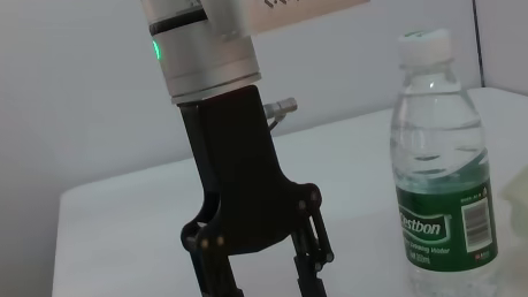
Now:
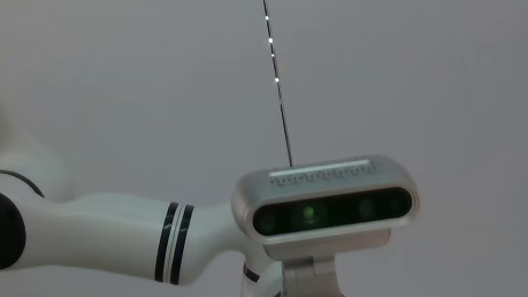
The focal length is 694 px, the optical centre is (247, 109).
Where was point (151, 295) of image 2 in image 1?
[22, 57]
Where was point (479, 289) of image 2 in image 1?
[340, 34]
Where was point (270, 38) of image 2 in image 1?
out of view
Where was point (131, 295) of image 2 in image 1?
[1, 58]
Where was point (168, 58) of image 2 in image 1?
out of view
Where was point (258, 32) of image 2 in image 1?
out of view
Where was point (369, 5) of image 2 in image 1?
out of view
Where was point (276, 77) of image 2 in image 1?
out of view
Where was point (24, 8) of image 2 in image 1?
out of view
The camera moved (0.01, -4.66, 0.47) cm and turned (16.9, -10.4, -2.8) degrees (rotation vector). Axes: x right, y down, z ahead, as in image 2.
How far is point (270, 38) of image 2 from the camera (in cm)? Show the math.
In image 1: out of view, so can't triangulate
Depth ≈ 90.7 cm
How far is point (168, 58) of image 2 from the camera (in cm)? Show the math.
In image 1: out of view, so can't triangulate
Depth ≈ 89.8 cm
